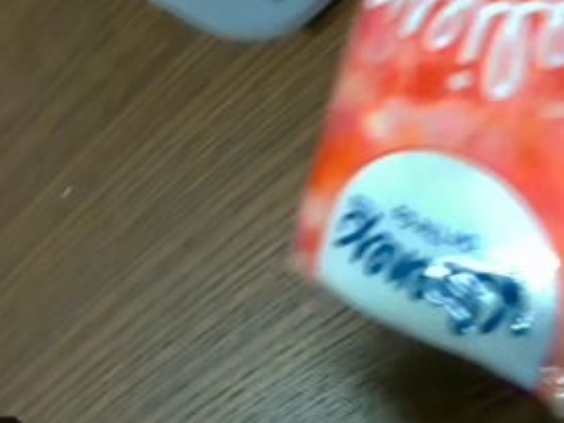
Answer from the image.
How far is the spot at (54, 258) from me, looking through this camera? Tell me briefly.
Maybe 18.7 centimetres.
What distance separates the spot at (515, 91) from the camera? Tell me briefly.
I'd say 7.5 centimetres.
What distance separates the spot at (207, 83) from the camera? Tell me briefly.
Close to 16.1 centimetres.
If I'm looking through this camera, how far away is the spot at (29, 131)? Tell me briefly.
It's roughly 20.1 centimetres from the lens.
